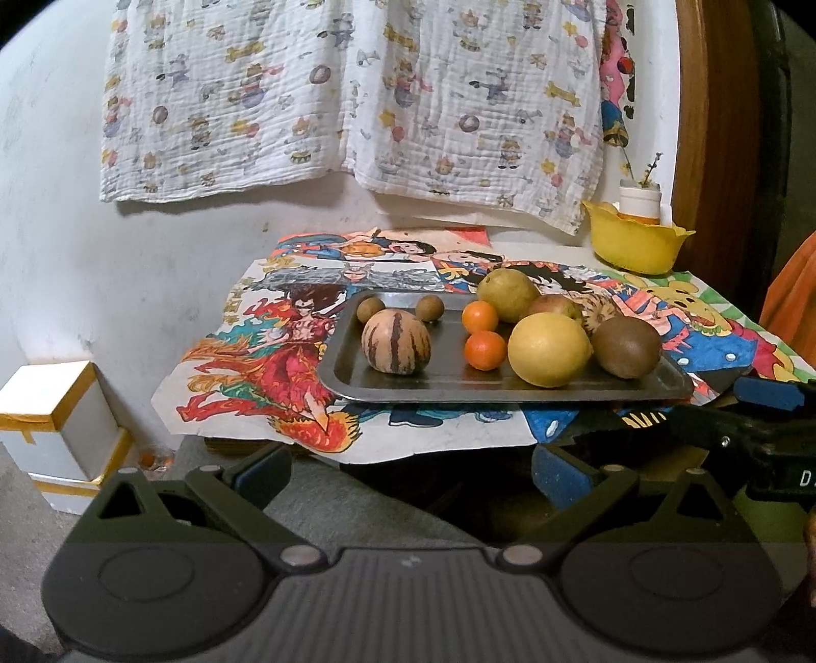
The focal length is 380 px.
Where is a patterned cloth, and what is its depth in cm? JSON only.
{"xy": [357, 102], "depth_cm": 49.9}
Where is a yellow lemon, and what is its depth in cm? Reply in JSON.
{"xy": [550, 348], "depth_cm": 25.0}
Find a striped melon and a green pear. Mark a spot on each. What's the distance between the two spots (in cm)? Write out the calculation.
Striped melon: pixel (397, 343), depth ≈ 26.5 cm
Green pear: pixel (508, 295), depth ≈ 35.0 cm
Offset in the image plane ≈ 11.3 cm
Depth offset = 35.0 - 26.5 = 8.5 cm
Straight-line distance = √(offset in the image plane² + depth offset²) = √(11.3² + 8.5²) = 14.1 cm
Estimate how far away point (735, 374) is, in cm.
24.6
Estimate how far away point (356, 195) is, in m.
0.628
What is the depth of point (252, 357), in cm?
30.8
